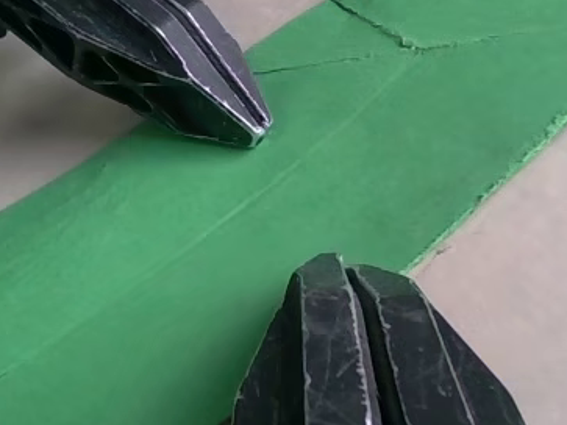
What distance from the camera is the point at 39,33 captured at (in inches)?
5.25

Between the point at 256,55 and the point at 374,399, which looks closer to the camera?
the point at 374,399

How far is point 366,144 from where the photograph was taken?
128mm

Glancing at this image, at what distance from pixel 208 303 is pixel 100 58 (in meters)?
0.059

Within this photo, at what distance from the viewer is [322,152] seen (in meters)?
0.130

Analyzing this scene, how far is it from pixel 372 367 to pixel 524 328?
0.040 meters

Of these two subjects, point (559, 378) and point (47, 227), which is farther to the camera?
point (47, 227)

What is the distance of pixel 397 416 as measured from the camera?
2.44 inches

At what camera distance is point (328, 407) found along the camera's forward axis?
62 mm

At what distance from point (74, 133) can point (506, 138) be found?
4.07 inches

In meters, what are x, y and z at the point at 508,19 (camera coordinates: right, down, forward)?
(0.052, -0.044, 0.138)

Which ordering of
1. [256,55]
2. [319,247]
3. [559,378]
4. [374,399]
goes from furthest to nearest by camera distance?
[256,55] > [319,247] > [559,378] > [374,399]

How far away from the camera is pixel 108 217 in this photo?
0.431 feet

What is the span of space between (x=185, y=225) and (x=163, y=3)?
0.047 metres

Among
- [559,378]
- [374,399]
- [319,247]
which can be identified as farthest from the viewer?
[319,247]

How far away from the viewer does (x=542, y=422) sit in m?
0.088

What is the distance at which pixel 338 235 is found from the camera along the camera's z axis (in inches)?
4.56

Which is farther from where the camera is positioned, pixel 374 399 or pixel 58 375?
pixel 58 375

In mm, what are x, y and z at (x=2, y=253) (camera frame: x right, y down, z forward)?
(-60, 9, 132)

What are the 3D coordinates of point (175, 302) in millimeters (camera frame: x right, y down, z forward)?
(-20, 17, 114)

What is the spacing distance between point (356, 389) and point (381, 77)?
9.1 cm

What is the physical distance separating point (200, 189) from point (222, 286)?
0.026 m

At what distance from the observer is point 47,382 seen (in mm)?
108
